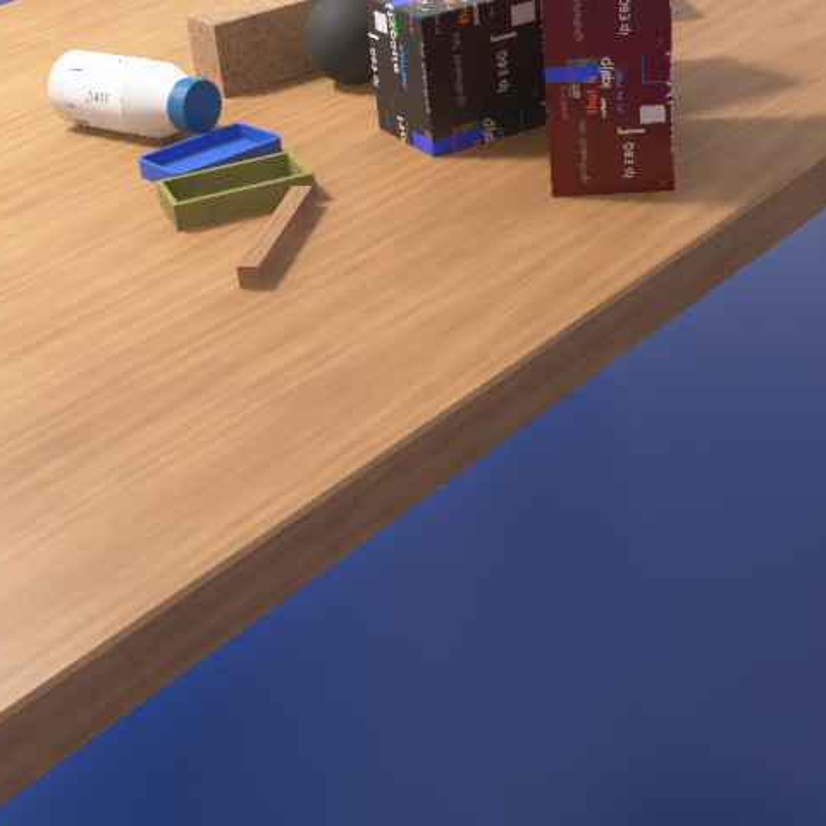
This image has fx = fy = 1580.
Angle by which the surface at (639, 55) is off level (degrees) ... 90 deg
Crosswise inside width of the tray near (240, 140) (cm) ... 4.0 centimeters
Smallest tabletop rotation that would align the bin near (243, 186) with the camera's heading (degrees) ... 72 deg
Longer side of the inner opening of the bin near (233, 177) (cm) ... 6.7 centimeters
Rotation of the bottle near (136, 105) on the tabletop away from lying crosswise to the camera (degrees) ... 38 deg
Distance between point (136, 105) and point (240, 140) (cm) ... 6.2 centimeters
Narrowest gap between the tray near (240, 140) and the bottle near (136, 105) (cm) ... 0.7 centimeters
